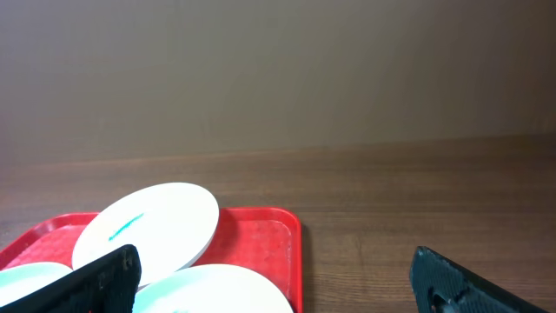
### Hey, is the white plate @ (152, 221) at most 25 inches away from the gripper's fingertips if you measure in a straight line? Answer in JSON.
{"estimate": true}

### In this wrist-camera shot, is the white plate @ (152, 221) to the right or the left of the red tray @ (261, 235)? Answer in JSON.
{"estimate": "left"}

